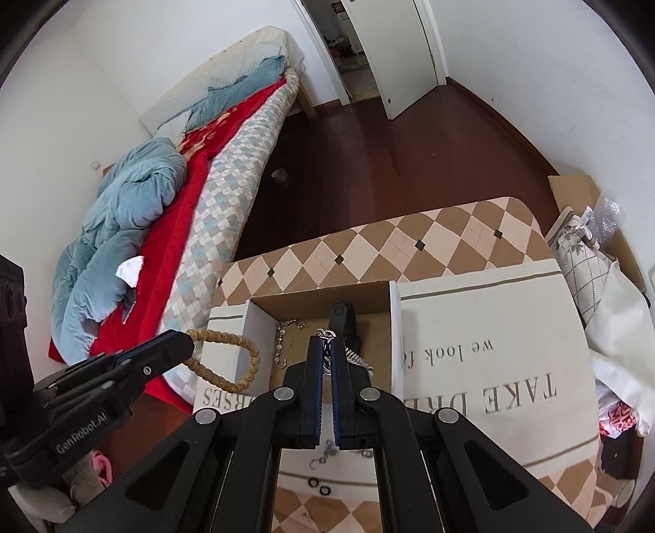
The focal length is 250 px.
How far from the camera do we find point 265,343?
0.33 metres

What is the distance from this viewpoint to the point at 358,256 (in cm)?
36.9

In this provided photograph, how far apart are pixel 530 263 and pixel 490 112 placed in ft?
4.88

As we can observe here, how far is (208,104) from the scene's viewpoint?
143.7 centimetres

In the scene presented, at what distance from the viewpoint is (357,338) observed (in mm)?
295

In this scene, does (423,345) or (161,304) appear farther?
(161,304)

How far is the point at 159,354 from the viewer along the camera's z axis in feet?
0.39

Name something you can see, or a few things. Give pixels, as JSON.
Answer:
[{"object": "tan ring", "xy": [235, 361]}]

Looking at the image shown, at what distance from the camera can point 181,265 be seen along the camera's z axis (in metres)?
0.51

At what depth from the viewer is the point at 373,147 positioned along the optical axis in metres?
1.28

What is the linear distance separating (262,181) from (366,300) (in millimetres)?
1486

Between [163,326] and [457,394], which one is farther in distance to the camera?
[163,326]

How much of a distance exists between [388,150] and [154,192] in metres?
1.15

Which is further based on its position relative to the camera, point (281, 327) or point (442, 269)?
point (281, 327)

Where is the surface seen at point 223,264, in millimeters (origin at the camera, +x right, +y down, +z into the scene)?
(-234, -33, 544)

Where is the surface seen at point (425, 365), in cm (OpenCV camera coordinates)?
(11.3, 9.8, 25.8)

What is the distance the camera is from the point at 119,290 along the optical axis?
0.53 meters

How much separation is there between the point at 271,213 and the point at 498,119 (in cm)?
146.0
